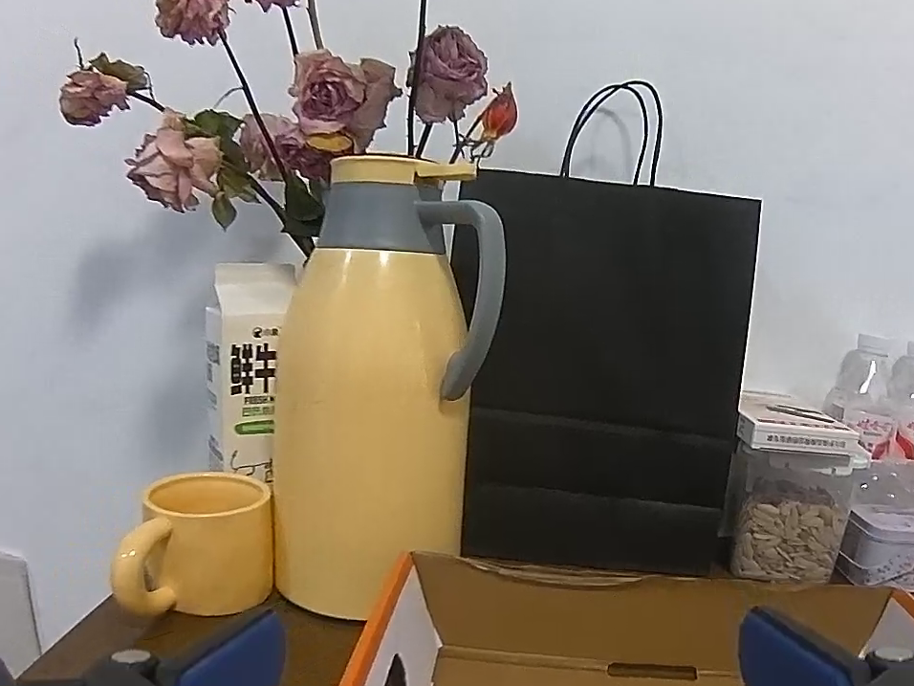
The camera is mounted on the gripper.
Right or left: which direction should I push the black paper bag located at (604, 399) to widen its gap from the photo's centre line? right
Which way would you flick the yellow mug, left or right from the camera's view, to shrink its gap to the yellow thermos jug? right
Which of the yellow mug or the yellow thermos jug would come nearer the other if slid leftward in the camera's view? the yellow thermos jug
